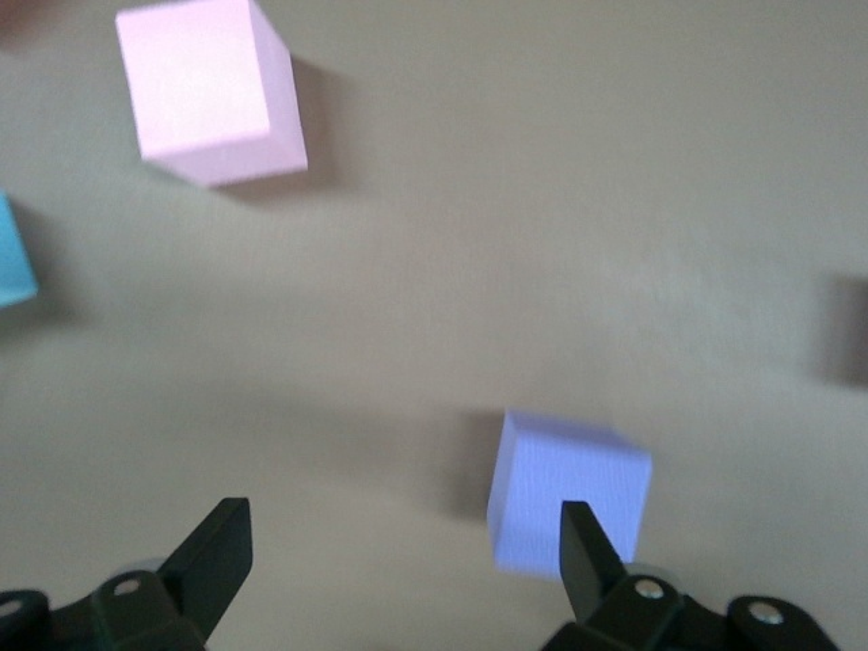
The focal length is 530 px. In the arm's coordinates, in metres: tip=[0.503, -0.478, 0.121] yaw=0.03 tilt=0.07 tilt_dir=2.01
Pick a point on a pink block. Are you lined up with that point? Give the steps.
Pink block: at (206, 61)
Going straight down, the gripper lands at: (426, 439)
Offset right in the image ≈ -0.089 m
Offset up in the image ≈ 0.179 m
Image right, in the arm's axes = (cos(yaw), sin(yaw)) = (cos(0.03), sin(0.03)) = (1.000, 0.030)
Image up, in the arm's axes = (-sin(yaw), cos(yaw)) = (-0.030, 1.000)
Move = offset right × image right + offset up × image up = -0.089 × (1.000, 0.030) + 0.179 × (-0.030, 1.000) = (-0.094, 0.176) m
Goal = tip + move = (0.503, -0.478) + (-0.094, 0.176) = (0.409, -0.302) m
Length of the move = √((-0.094)² + 0.176²) = 0.200 m
Lined up (within 0.02 m)? 0.200 ≥ 0.02, so no
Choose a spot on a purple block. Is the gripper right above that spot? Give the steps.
Purple block: at (552, 460)
Going straight down, the gripper lands at: (426, 439)
Offset right in the image ≈ 0.058 m
Offset up in the image ≈ 0.003 m
Image right, in the arm's axes = (cos(yaw), sin(yaw)) = (cos(0.03), sin(0.03)) = (1.000, 0.030)
Image up, in the arm's axes = (-sin(yaw), cos(yaw)) = (-0.030, 1.000)
Move = offset right × image right + offset up × image up = 0.058 × (1.000, 0.030) + 0.003 × (-0.030, 1.000) = (0.058, 0.005) m
Goal = tip + move = (0.503, -0.478) + (0.058, 0.005) = (0.561, -0.473) m
Length of the move = √(0.058² + 0.005²) = 0.058 m
Lined up (within 0.02 m)? 0.058 ≥ 0.02, so no
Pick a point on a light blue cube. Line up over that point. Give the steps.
Light blue cube: at (19, 285)
Going straight down, the gripper lands at: (426, 439)
Offset right in the image ≈ -0.217 m
Offset up in the image ≈ 0.088 m
Image right, in the arm's axes = (cos(yaw), sin(yaw)) = (cos(0.03), sin(0.03)) = (1.000, 0.030)
Image up, in the arm's axes = (-sin(yaw), cos(yaw)) = (-0.030, 1.000)
Move = offset right × image right + offset up × image up = -0.217 × (1.000, 0.030) + 0.088 × (-0.030, 1.000) = (-0.220, 0.081) m
Goal = tip + move = (0.503, -0.478) + (-0.220, 0.081) = (0.283, -0.397) m
Length of the move = √((-0.220)² + 0.081²) = 0.234 m
Already lined up (within 0.02 m)? 0.234 ≥ 0.02, so no
